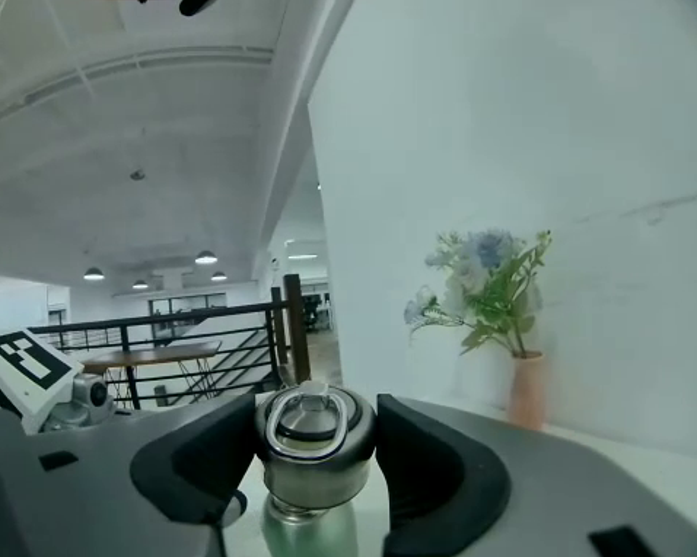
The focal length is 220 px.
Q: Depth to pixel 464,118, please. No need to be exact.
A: Somewhere near 36 centimetres.
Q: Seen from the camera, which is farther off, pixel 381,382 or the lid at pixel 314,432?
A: Looks like pixel 381,382.
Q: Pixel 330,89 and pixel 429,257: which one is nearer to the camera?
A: Pixel 429,257.
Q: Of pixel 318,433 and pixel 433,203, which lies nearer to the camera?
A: Pixel 318,433 sits closer.
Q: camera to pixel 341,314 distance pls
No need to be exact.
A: That's 94 centimetres.
